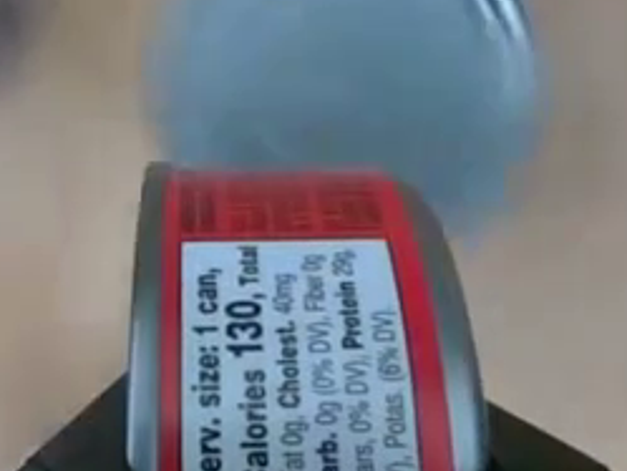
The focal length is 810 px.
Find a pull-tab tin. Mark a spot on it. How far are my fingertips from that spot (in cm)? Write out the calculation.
Where the fingertips would meet: at (306, 395), depth ≈ 10.9 cm
Pull-tab tin: at (308, 426), depth ≈ 7.5 cm
Ahead = object depth - fingertip depth = 7.5 - 10.9 = -3.4 cm
Right of the fingertips ≈ -0.3 cm
Down from the fingertips ≈ -0.3 cm
Total distance = √(ahead² + right² + down²) = √((-3.4)² + (-0.3)² + (-0.3)²) = 3.4 cm
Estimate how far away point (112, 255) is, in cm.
24.1
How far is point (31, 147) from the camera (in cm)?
23.8
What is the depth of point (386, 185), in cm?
9.8
